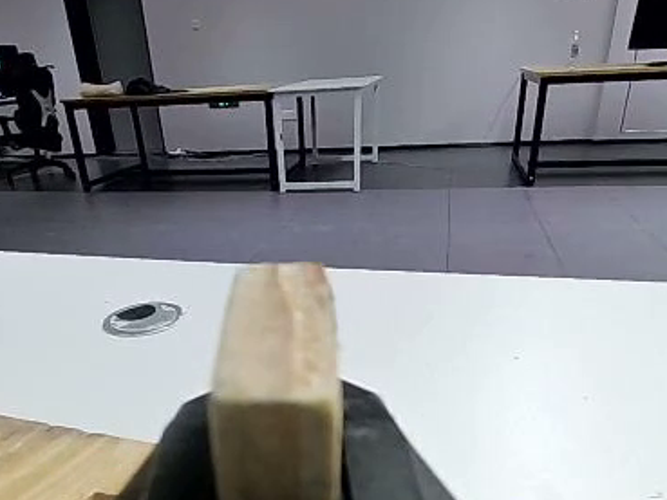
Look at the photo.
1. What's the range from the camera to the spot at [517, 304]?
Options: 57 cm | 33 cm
33 cm
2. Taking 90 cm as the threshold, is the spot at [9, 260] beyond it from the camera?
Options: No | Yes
No
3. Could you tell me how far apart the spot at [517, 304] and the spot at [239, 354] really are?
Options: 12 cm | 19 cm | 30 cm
30 cm
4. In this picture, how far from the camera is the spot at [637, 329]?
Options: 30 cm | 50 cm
30 cm
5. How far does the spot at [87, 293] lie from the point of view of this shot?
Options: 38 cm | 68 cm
38 cm
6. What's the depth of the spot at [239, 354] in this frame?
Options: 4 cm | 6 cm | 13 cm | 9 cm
6 cm
